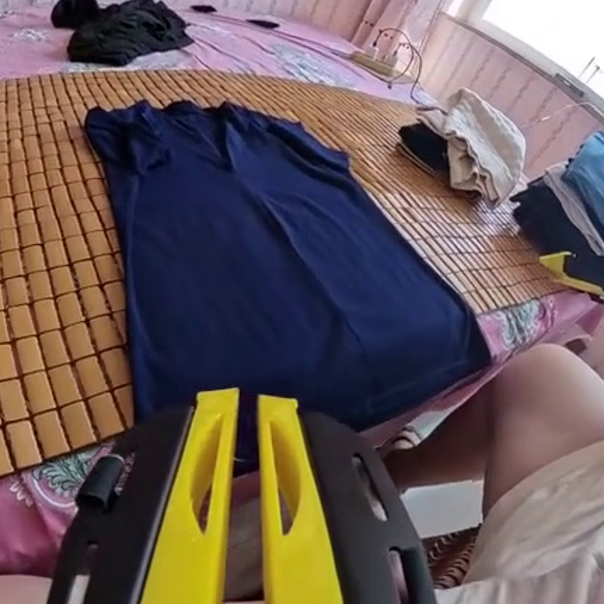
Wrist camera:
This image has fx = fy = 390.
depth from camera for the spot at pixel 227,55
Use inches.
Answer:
Looks like 42.1 inches.
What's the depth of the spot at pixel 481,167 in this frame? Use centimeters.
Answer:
It's 82.5 centimeters away.
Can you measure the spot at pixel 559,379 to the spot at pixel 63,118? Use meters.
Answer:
Looks like 0.840 meters.
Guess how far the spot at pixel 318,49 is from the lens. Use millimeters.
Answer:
Close to 1496 millimeters.
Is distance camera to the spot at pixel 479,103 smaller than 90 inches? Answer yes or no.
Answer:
Yes
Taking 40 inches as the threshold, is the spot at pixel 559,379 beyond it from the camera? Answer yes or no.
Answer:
No
